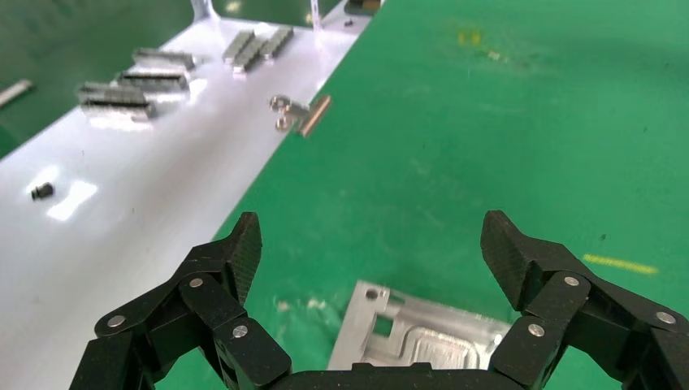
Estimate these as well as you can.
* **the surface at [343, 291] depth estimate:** 10.5 inches
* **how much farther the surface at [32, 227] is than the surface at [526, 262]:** 11.1 inches
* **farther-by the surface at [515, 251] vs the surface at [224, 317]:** 1.3 inches
